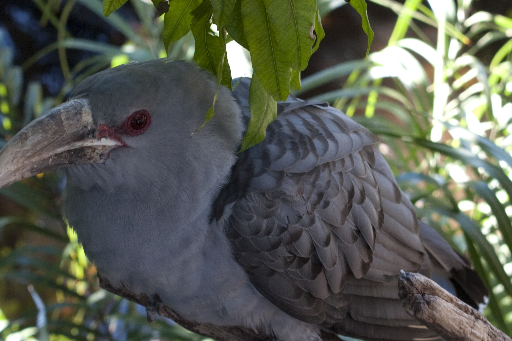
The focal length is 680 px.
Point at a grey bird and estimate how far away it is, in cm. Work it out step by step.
Location: (235, 209)
Endpoints: (28, 125), (483, 300)
Apparent size = √((483 − 28)² + (300 − 125)²) = 487 px
Real size ≈ 35.7 cm
Distance = focal length × real size ÷ apparent size = 680 × 35.7 ÷ 487 = 49.8 cm
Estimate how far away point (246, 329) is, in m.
0.544
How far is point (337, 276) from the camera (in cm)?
52.8
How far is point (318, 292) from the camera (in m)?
0.518
